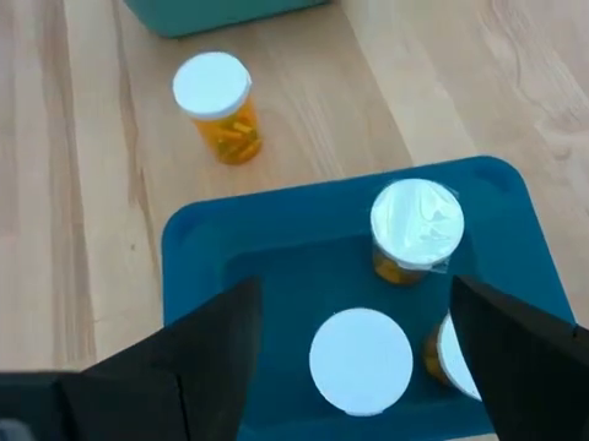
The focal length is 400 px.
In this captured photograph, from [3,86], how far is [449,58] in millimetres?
363

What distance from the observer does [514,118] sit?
0.277m

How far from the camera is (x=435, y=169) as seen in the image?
0.202 m

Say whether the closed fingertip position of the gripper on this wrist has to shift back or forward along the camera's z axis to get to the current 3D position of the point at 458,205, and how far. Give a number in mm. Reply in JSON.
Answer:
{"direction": "forward", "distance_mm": 82}

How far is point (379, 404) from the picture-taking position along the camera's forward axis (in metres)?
0.163

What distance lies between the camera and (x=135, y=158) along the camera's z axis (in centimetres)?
30.0

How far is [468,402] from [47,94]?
1.243ft

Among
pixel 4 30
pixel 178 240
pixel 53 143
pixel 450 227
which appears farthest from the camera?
pixel 4 30

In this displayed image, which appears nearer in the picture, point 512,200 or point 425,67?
point 512,200

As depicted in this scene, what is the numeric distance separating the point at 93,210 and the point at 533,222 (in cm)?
27.7

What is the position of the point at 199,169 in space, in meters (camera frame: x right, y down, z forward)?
(-0.068, -0.037, 0.291)

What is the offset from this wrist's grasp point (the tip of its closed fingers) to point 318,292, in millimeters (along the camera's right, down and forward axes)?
(-1, 26, 141)

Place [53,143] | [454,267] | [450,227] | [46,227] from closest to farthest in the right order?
[450,227] < [454,267] < [46,227] < [53,143]

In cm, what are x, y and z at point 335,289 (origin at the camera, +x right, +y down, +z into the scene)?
(2.6, 4.4, 24.9)

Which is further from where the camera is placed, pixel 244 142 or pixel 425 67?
pixel 425 67

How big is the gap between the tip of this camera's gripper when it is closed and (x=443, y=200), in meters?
0.103

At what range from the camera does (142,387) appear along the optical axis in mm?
50

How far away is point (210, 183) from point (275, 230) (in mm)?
72

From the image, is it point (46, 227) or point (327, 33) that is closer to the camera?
point (46, 227)

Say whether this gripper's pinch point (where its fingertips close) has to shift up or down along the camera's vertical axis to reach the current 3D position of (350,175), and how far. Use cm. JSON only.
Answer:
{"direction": "up", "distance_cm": 5.0}

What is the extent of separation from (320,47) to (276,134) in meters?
0.087

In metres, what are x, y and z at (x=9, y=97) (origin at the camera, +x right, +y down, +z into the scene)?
(-0.232, -0.101, 0.335)

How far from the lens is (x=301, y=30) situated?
32.7 cm

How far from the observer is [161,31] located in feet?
1.063

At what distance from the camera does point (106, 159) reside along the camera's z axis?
0.303 meters

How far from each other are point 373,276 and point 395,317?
2.9 centimetres

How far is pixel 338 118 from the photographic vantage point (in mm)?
293
